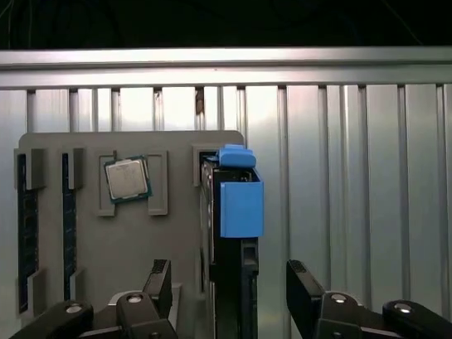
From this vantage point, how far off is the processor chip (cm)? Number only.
29.0

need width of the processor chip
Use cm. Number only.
3.6

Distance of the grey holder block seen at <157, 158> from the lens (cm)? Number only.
29.5

